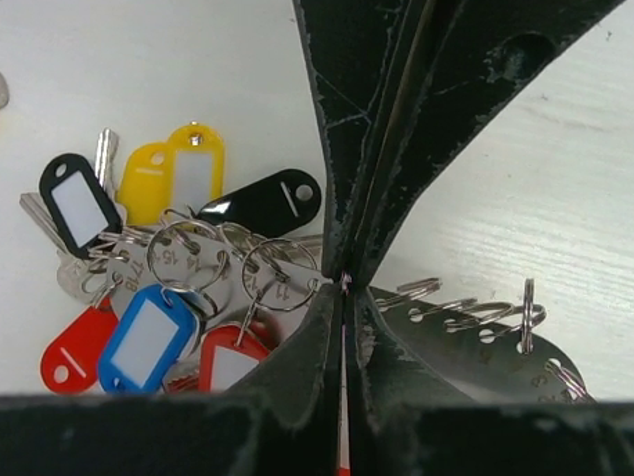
Operator: Determine whether pixel 78,229 is positioned farther from the camera than pixel 388,181.
Robot: Yes.
Operator: What distance is there between pixel 582,404 and pixel 313,277? Reply in plain English.
Robot: The distance separating pixel 582,404 and pixel 313,277 is roughly 5.1 inches.
Operator: What is the depth value of pixel 582,404? Reply in plain English.
Robot: The camera's distance to pixel 582,404 comes out to 1.3 inches.
Operator: I want to know how far pixel 78,229 is from pixel 464,96. Reply in plain English.
Robot: Measured point to point, pixel 78,229 and pixel 464,96 are 6.7 inches apart.
